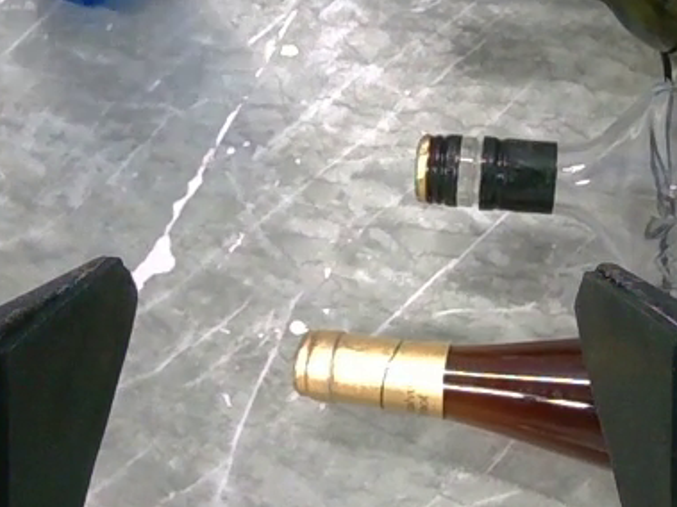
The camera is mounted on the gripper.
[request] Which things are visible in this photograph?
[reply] A clear bottle with a black cap, an amber bottle with a gold neck, part of a green object, part of a blue object, and two dark gripper fingers are visible on or above a grey marbled surface.
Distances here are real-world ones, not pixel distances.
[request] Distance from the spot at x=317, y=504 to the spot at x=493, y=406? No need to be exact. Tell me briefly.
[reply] Just about 11 cm.
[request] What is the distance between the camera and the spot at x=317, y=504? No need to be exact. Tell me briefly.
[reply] 35 cm from the camera.
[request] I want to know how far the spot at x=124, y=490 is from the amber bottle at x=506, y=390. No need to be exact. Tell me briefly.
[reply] Somewhere around 19 cm.
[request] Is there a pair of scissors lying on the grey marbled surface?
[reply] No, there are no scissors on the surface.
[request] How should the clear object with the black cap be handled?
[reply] Grip it gently and steadily.
